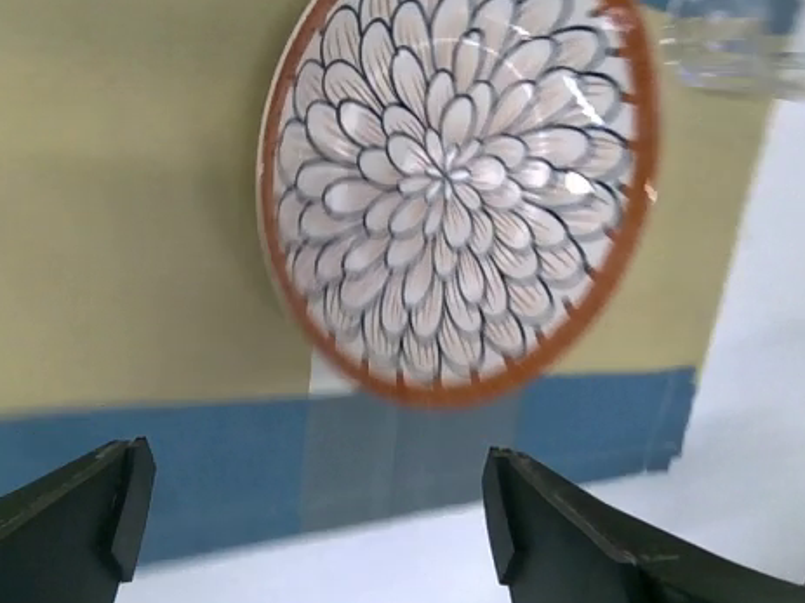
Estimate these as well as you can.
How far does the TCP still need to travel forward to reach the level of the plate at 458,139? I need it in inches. 7.8
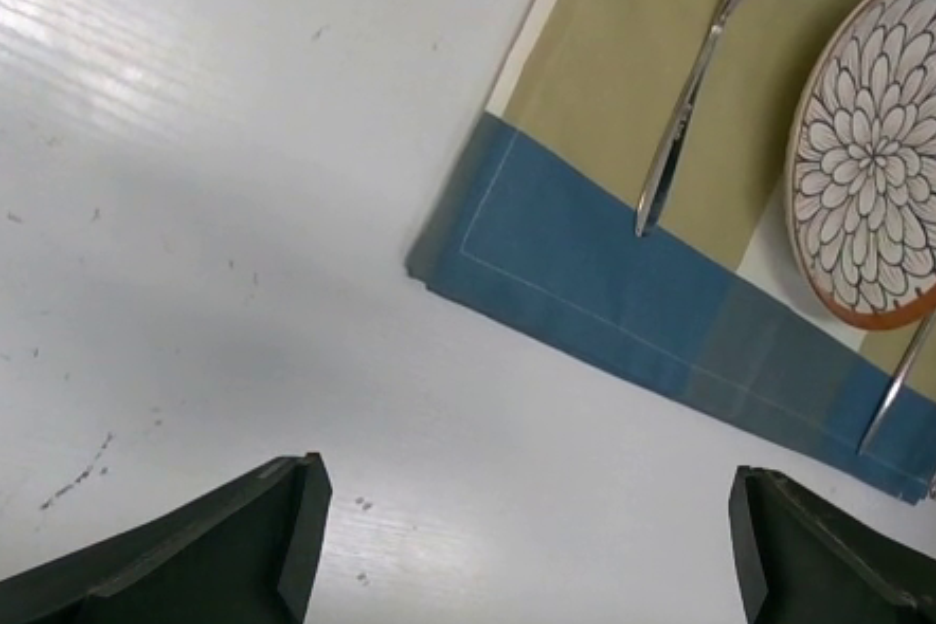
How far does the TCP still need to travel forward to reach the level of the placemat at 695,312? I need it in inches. 10.0
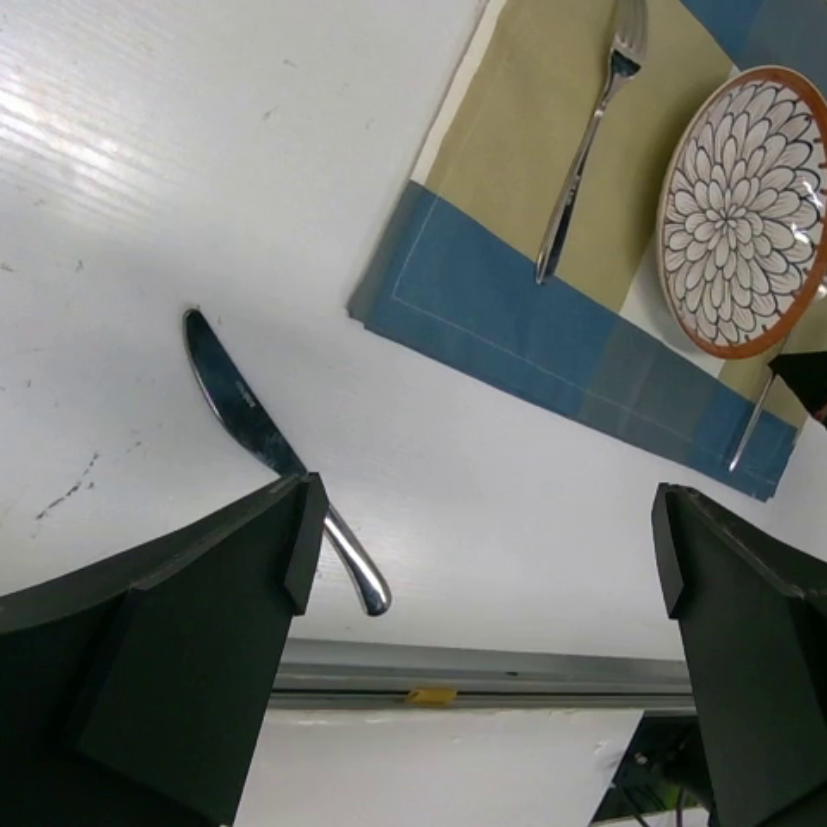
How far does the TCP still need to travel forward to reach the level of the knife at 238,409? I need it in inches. 5.6
